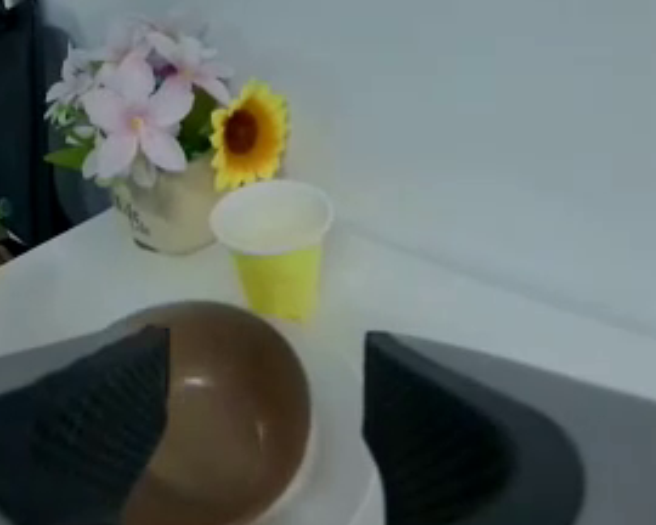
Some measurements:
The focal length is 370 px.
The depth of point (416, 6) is 17.7 centimetres.
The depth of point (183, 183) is 25.6 centimetres.
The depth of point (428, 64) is 19.8 centimetres.
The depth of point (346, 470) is 17.4 centimetres.
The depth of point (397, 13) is 18.6 centimetres.
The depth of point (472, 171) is 22.7 centimetres.
